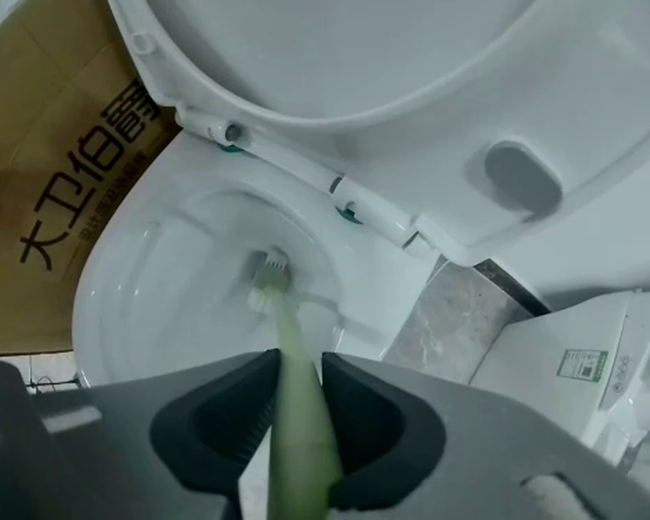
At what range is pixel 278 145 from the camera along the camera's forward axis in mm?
180

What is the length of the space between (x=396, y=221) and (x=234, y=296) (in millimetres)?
330

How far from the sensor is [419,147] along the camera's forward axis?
0.10 m

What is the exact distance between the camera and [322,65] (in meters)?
0.09

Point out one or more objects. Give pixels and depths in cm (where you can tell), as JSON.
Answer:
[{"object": "bowl", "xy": [158, 286], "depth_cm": 27.3}, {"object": "handle", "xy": [299, 458]}]

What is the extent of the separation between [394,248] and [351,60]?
15.5cm

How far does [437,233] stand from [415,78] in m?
0.10

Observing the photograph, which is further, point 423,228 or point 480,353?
point 480,353

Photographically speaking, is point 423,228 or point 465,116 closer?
point 465,116

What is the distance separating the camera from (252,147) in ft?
0.64

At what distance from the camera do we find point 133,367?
0.22m

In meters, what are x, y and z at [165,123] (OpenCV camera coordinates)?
(-0.271, -0.236, 0.259)

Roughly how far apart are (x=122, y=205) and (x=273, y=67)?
0.26 m

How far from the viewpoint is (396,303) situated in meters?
0.19

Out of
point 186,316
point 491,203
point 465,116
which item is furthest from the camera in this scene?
point 186,316

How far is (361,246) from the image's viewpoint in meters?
0.20

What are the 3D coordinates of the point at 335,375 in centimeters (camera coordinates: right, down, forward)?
(0.6, 5.6, 9.6)

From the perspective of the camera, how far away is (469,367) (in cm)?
54.4
